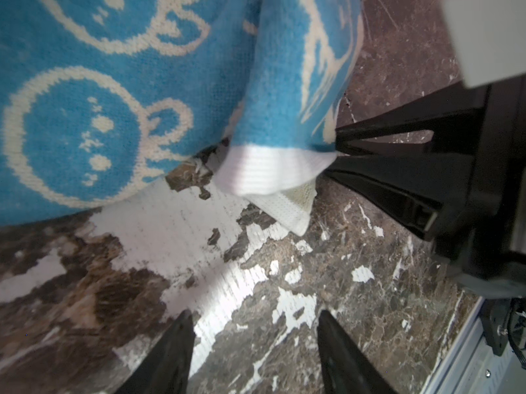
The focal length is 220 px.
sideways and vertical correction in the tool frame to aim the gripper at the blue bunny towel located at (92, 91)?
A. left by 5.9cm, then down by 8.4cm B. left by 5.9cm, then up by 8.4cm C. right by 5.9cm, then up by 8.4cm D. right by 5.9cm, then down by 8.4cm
B
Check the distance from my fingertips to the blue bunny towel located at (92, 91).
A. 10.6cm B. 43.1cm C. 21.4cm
A
